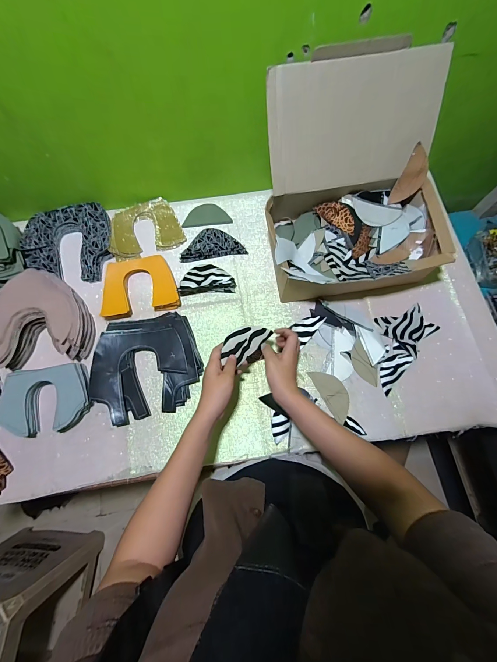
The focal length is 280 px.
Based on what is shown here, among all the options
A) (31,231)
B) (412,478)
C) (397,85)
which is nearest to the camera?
(412,478)

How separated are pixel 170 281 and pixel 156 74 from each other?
33.4 centimetres

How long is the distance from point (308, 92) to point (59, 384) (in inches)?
26.83

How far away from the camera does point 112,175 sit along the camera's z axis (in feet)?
1.945

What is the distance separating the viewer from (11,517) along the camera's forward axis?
3.553 feet

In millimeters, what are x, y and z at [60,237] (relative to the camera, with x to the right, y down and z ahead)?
(-428, -213, 634)

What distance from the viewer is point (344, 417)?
53.2 cm

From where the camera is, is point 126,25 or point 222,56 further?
point 222,56

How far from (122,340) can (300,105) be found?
0.538m

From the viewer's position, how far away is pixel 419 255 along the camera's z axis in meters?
0.582

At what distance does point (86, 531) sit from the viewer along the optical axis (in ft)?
3.542

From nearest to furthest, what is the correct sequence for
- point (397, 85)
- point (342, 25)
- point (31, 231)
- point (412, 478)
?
1. point (412, 478)
2. point (342, 25)
3. point (397, 85)
4. point (31, 231)

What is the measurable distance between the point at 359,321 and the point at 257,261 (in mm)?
258

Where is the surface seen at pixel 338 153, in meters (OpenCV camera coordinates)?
(0.177, -0.348, 0.544)

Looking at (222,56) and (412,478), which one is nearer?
(412,478)

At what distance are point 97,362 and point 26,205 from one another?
0.419 m

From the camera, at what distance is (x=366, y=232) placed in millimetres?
587

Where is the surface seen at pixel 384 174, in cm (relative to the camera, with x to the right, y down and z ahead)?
(27.6, -31.8, 56.5)

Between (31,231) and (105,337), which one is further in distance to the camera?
(31,231)

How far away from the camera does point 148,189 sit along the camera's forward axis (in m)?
0.643

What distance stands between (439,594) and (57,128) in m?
0.769

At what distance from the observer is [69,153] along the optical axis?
53.3 cm

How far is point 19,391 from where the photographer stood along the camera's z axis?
514 millimetres
